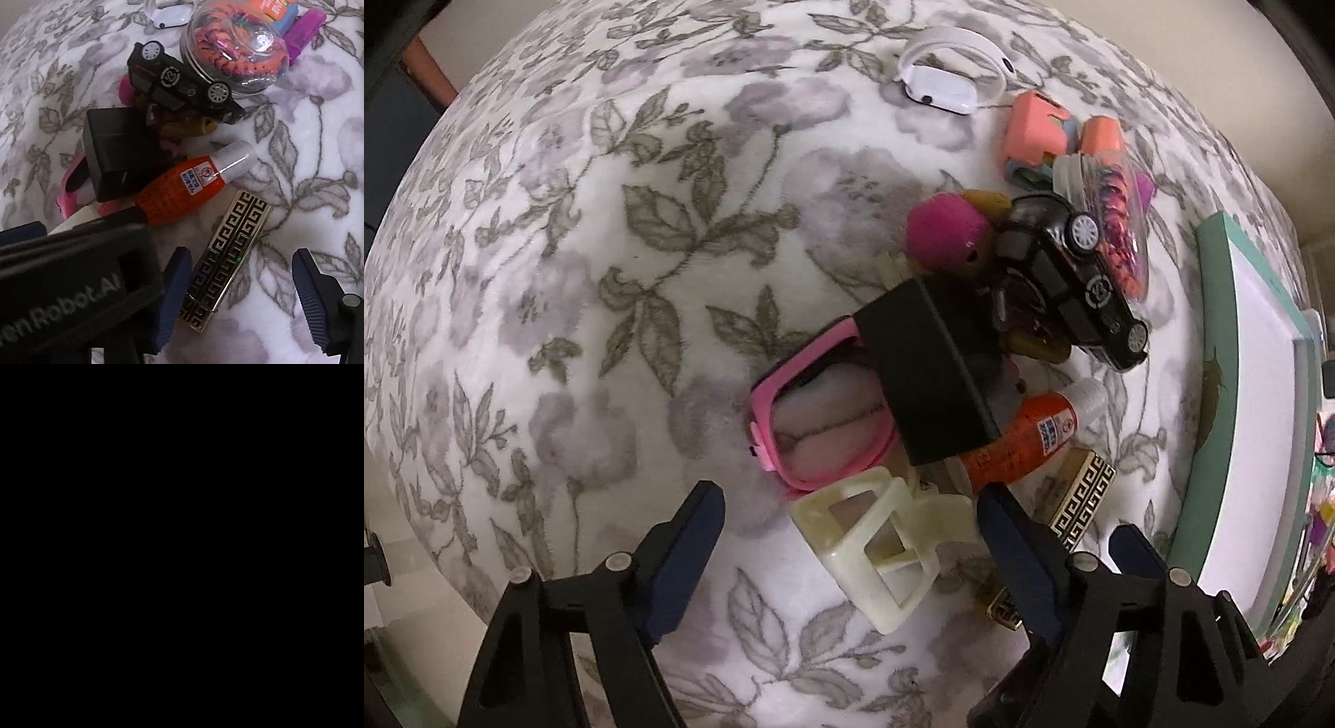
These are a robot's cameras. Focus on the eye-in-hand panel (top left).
From the camera's point of view, is the orange glue bottle at (188, 186) or the spot at (74, 68) farther away?
1: the spot at (74, 68) 2: the orange glue bottle at (188, 186)
=> 1
Quick one: depth of the black toy car at (181, 85)?
1: 0.291 metres 2: 0.183 metres 3: 0.115 metres
=> 3
Is it the spot at (304, 112) or the gold-and-black patterned case at (231, 253) that's closer to the camera?
1: the spot at (304, 112) 2: the gold-and-black patterned case at (231, 253)
=> 2
Relative to the camera, is the spot at (219, 39) farther off than the spot at (161, 234)?
1: Yes 2: No
=> 2
Give me the depth of the spot at (104, 37).
1: 1.730 metres 2: 0.906 metres 3: 0.248 metres 4: 0.474 metres
=> 3
Can you estimate how far the orange glue bottle at (188, 186) is from the gold-and-black patterned case at (231, 253)?
1: 0.042 metres 2: 0.068 metres 3: 0.110 metres
=> 1
